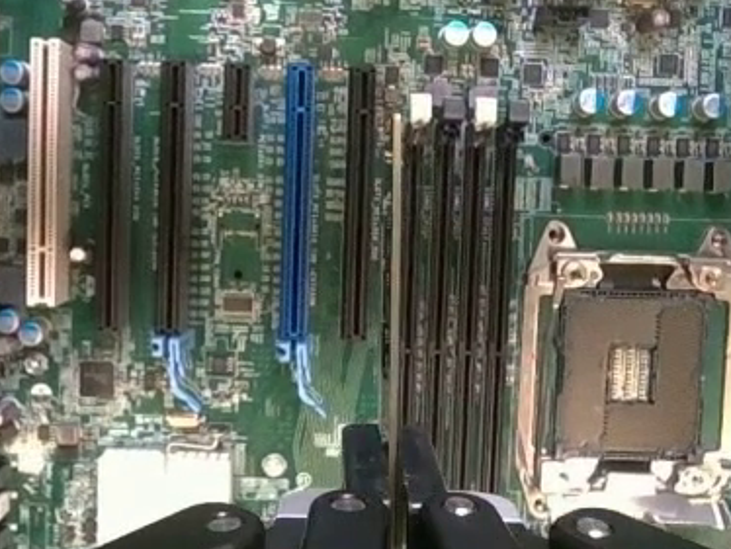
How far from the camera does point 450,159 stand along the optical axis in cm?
25.4

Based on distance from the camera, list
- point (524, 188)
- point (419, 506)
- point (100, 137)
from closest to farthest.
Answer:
point (419, 506) → point (100, 137) → point (524, 188)

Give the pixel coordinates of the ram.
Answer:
[397,305]

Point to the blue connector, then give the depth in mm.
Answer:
(298, 198), 249 mm

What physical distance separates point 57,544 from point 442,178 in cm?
18.0

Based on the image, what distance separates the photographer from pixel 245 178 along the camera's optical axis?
0.25 metres

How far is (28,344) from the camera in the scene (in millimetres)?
247

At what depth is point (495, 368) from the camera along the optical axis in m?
0.26

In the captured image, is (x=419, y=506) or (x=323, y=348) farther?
(x=323, y=348)

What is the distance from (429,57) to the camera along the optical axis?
0.25 metres

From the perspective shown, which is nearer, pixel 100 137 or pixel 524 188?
pixel 100 137

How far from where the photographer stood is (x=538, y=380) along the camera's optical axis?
0.27 meters

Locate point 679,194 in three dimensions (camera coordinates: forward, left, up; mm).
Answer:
(264, -106, 27)

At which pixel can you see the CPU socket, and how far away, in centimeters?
(634, 374), 26.9 centimeters

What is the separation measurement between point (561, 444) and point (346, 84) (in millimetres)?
142

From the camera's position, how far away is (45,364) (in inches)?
10.03

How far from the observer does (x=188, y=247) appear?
25.2 cm

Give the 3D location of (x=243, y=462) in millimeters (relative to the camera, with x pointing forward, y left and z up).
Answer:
(263, 42, -64)

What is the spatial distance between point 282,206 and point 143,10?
0.08m

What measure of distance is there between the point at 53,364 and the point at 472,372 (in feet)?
0.46
